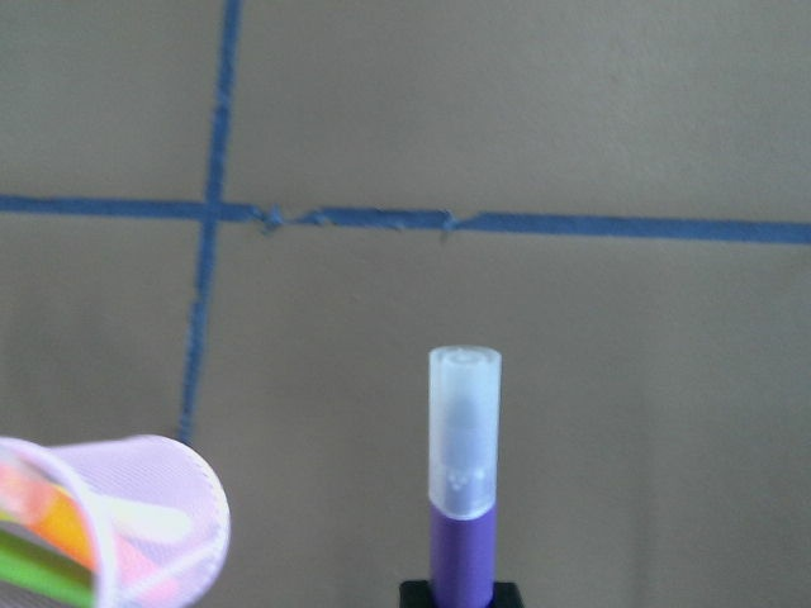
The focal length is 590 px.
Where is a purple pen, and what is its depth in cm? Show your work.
Position in the image: (465, 373)
Edges: (430, 476), (495, 477)
Apparent size = sqrt((495 - 430)^2 + (477 - 476)^2) = 65 px
Physical size ≈ 1.5 cm
Depth = focal length * physical size / apparent size = 590 * 1.5 / 65 = 13.6 cm
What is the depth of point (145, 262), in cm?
33.8
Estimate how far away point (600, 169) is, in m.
0.312
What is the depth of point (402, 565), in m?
0.280
